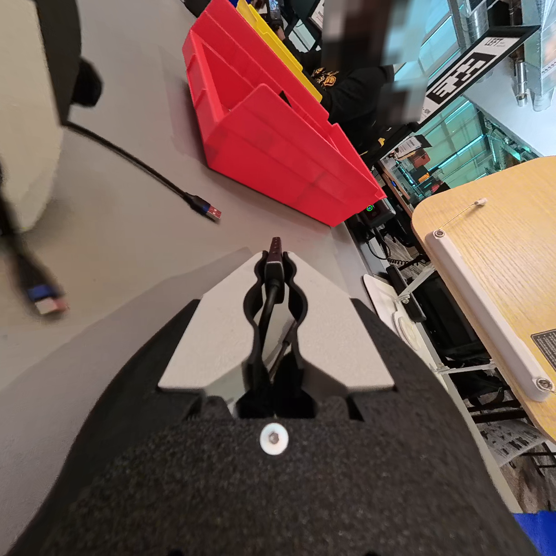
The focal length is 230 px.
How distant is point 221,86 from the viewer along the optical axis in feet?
1.177

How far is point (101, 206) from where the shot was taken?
0.510ft

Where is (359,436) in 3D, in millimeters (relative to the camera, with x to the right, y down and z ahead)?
(17, 34, 50)

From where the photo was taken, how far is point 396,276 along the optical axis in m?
0.514

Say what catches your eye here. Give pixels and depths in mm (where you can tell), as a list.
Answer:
- wooden table [496, 270]: 296 mm
- usb-a plug [207, 210]: 216 mm
- yellow bin [270, 39]
- dark slim hub [274, 260]: 114 mm

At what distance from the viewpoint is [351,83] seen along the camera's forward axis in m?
0.973

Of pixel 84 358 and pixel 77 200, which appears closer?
pixel 84 358

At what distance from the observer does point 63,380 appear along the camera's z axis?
0.103 m

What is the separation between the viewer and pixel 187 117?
29.0cm

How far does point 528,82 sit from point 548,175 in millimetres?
5728

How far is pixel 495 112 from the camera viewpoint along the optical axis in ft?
14.308

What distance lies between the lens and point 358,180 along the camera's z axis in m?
0.334

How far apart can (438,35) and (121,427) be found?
23.403ft

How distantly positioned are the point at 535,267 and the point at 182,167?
425 mm

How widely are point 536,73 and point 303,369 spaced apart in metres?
5.809

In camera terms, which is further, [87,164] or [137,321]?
[87,164]

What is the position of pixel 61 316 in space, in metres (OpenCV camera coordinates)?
(-0.105, 0.019, 0.113)

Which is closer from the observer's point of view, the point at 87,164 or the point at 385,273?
the point at 87,164
